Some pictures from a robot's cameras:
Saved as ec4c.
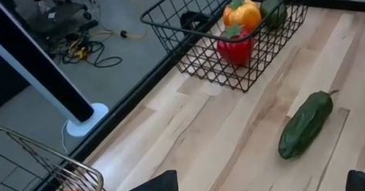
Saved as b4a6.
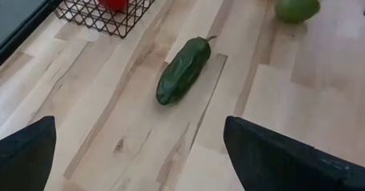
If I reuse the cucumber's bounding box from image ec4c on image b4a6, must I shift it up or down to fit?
up
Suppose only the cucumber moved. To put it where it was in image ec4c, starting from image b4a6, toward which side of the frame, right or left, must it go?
right
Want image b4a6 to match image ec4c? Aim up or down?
up
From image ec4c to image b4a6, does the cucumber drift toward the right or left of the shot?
left
